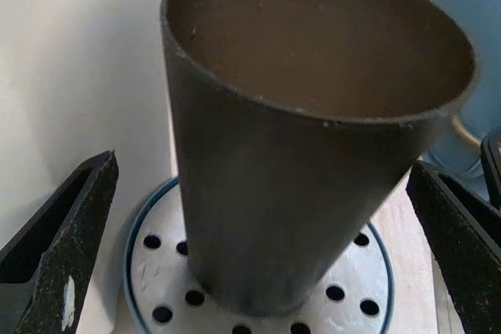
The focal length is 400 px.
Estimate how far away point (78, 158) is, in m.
0.119
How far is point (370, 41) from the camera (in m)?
0.126
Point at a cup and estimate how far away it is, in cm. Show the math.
Pixel: (287, 201)
Edges: (176, 147), (452, 114)
Apparent span = √((452 - 176)² + (147 - 114)²) = 278 px
Actual span ≈ 6.7 cm
Depth = focal length · actual span / apparent span = 400 · 6.7 / 278 = 9.6 cm
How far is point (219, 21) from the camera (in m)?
0.122
